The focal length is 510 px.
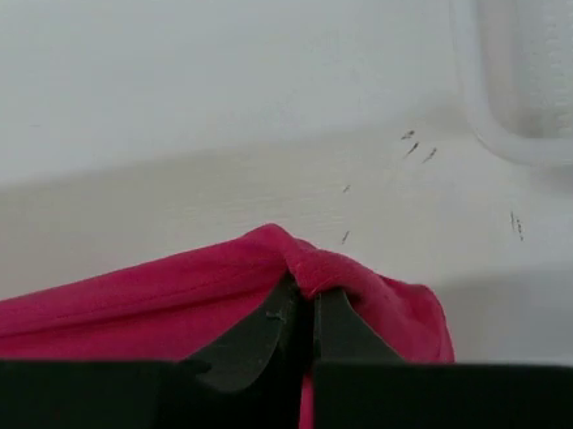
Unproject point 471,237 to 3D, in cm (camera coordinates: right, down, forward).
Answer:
(12.8, 1.6, 34.3)

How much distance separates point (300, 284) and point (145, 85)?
0.38 metres

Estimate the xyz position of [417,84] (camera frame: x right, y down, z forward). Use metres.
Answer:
(0.098, -0.098, 0.376)

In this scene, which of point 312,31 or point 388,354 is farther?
point 312,31

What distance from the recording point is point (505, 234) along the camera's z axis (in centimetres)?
33.6

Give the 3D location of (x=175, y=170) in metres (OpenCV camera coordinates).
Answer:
(-0.090, -0.037, 0.431)

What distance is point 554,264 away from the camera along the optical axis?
12.69 inches

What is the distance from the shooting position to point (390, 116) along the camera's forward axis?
378 millimetres

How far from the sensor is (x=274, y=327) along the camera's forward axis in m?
0.10

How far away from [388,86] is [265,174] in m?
0.12

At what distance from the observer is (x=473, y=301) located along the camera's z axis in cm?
33.5

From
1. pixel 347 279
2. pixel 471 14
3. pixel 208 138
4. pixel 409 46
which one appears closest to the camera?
pixel 347 279

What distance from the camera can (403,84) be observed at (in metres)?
0.38

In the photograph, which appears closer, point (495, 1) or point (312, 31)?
point (495, 1)

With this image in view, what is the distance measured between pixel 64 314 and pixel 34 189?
12.67 inches

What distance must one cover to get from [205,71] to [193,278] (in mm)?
302

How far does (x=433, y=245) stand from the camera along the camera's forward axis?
351mm

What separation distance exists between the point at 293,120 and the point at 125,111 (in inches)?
6.14

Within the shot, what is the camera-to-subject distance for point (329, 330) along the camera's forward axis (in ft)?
0.31

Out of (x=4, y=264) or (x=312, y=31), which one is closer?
(x=312, y=31)

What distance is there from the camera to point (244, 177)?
0.41m

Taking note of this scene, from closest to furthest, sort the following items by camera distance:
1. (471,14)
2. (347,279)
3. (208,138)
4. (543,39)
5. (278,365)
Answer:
(278,365)
(347,279)
(471,14)
(543,39)
(208,138)

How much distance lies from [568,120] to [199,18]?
31.3cm
